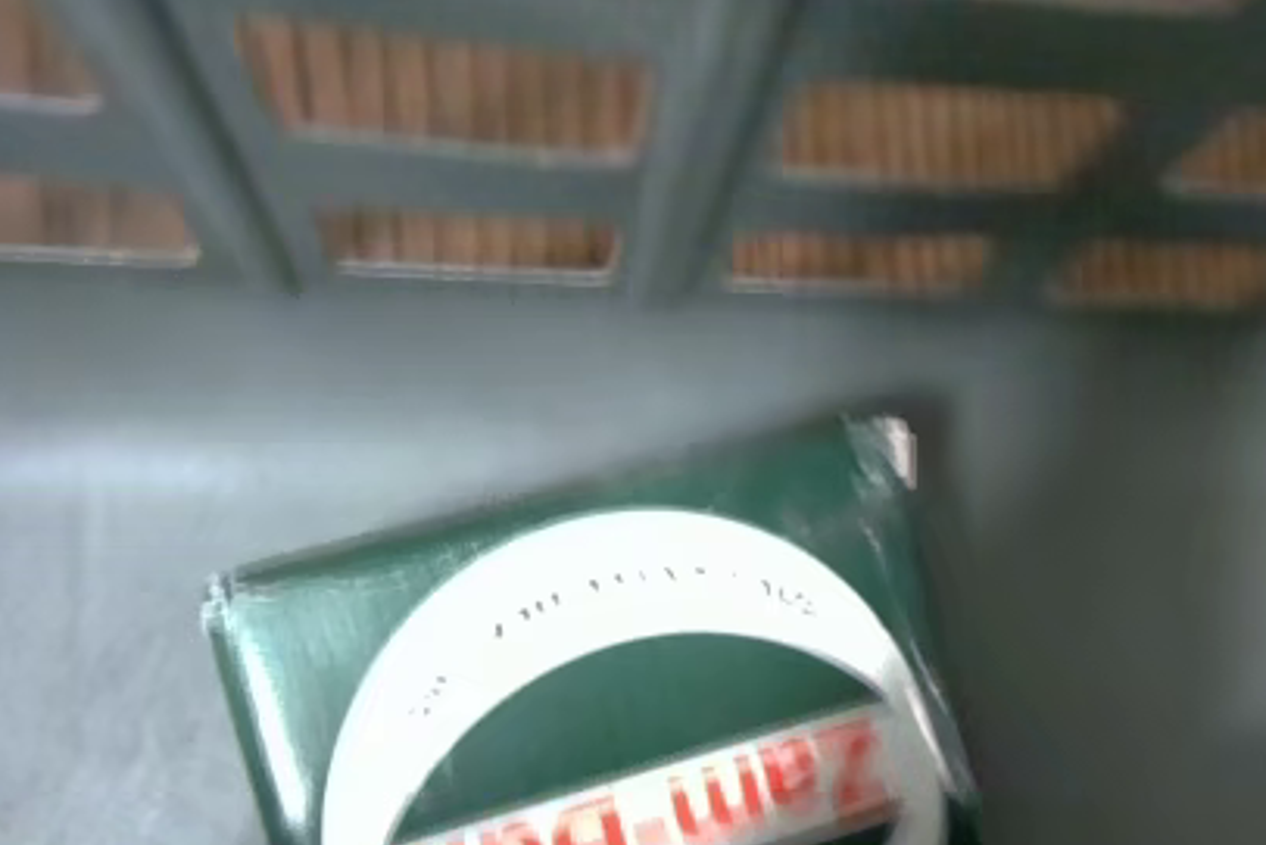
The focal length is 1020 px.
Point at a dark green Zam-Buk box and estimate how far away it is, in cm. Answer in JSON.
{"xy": [600, 728], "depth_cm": 9.0}
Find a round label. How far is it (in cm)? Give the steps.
Position in the image: (612, 581)
Edge pixels: (322, 813), (943, 813)
Apparent size = 943 − 322 = 621 px
True size ≈ 5.6 cm
Depth = focal length × true size ÷ apparent size = 1020 × 5.6 ÷ 621 = 9.2 cm
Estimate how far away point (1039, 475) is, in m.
0.130
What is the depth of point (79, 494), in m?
0.098
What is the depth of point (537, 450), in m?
0.113
